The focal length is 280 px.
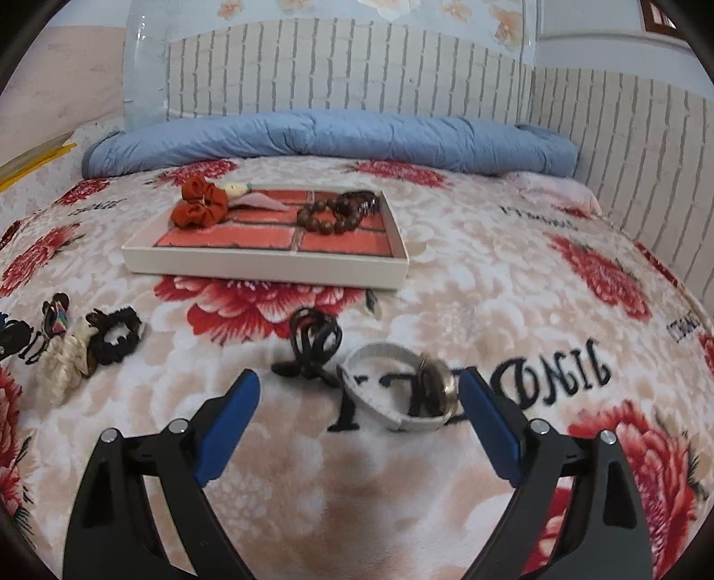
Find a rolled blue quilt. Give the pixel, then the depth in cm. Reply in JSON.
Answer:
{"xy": [330, 143], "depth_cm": 74.8}

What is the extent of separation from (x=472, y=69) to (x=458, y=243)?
3.938 feet

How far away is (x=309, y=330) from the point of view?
19.3 centimetres

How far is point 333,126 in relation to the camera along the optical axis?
0.74 m

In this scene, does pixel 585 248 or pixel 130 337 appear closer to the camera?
pixel 130 337

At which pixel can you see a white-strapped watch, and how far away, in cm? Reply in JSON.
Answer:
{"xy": [402, 388], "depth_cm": 18.6}

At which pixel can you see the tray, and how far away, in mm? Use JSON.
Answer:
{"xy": [268, 268], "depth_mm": 256}

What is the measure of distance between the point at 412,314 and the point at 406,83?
121.5cm

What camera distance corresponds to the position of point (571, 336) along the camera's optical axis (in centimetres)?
23.2

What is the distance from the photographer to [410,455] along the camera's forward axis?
14.3cm

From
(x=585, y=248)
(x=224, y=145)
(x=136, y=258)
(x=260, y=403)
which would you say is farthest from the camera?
(x=224, y=145)

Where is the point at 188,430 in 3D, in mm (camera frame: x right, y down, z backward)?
(-53, 43, -65)

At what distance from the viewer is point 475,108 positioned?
1036mm

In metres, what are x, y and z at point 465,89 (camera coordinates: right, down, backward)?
(0.512, -0.973, -0.975)

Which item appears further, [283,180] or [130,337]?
[283,180]

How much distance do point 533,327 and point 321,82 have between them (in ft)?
4.08

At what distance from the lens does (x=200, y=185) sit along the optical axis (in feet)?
1.12

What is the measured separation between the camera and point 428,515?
0.357ft

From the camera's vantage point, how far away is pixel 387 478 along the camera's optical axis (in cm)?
12.9

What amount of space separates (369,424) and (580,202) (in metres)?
1.05
